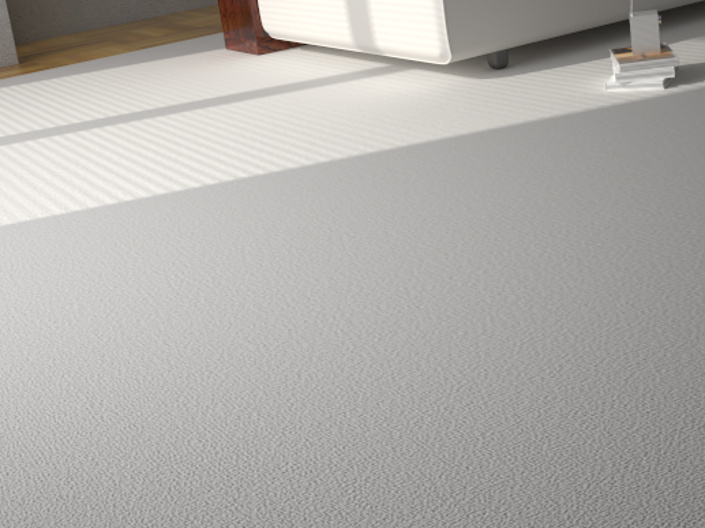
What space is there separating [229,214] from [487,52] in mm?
1614

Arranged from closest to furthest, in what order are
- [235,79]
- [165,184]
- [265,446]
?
[265,446], [165,184], [235,79]

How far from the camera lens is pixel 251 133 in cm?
408

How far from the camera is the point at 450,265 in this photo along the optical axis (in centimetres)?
258

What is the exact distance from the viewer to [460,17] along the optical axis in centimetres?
428

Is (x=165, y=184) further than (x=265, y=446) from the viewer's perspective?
Yes

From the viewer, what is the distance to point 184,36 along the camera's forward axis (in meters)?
6.70

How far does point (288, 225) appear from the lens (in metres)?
3.01

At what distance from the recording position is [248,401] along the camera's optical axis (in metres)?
2.08

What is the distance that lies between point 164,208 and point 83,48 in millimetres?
3786

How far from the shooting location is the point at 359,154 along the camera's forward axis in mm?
3589

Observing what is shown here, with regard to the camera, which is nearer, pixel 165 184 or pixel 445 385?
pixel 445 385

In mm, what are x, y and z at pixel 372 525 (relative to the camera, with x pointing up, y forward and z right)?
(-351, 1665, 27)

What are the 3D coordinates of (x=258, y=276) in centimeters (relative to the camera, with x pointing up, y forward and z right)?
(-3, 268, -21)

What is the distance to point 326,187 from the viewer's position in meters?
3.30

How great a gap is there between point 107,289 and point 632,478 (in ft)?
4.70

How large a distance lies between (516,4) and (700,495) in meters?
3.03

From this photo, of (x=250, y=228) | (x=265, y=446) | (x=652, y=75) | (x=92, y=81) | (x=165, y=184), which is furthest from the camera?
(x=92, y=81)

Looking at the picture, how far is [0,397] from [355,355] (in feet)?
2.17

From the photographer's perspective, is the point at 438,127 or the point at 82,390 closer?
the point at 82,390

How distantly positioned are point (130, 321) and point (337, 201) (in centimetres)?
81

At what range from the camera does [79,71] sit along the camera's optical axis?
5977mm

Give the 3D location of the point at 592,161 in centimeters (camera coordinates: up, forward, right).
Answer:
(27, 317, 63)
